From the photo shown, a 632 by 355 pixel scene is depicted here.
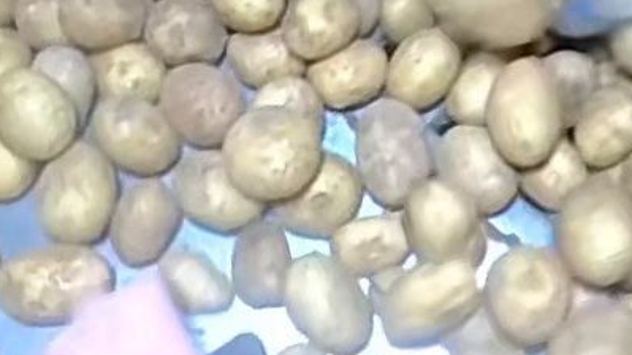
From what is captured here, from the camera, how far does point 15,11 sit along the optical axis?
56.2cm

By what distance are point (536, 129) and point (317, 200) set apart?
11.9cm

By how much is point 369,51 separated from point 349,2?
0.03 metres

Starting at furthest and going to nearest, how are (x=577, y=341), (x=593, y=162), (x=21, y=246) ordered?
(x=21, y=246), (x=593, y=162), (x=577, y=341)

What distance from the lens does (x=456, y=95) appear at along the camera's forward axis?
53.8 cm

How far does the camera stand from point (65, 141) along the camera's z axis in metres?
0.52

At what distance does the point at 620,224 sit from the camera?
45.7 centimetres

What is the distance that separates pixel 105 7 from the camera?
20.71 inches

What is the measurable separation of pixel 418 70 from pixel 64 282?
0.23 metres

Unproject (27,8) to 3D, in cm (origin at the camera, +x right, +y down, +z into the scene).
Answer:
(-17.1, -10.0, 55.8)

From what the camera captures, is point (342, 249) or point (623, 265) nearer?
point (623, 265)

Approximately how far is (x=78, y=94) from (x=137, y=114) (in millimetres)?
45

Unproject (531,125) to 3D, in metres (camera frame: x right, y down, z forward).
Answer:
(0.107, -0.026, 0.481)

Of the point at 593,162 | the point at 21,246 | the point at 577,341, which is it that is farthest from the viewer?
the point at 21,246

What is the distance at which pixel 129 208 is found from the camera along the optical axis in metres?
0.52

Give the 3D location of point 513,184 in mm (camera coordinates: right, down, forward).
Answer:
(104, 4, 510)

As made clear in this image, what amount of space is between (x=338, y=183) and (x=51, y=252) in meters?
0.16

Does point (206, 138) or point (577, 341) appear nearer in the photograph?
point (577, 341)

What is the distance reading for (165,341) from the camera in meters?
0.42

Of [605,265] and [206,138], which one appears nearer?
[605,265]

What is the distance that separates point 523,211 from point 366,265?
93 millimetres

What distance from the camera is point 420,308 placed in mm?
467

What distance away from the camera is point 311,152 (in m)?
0.49
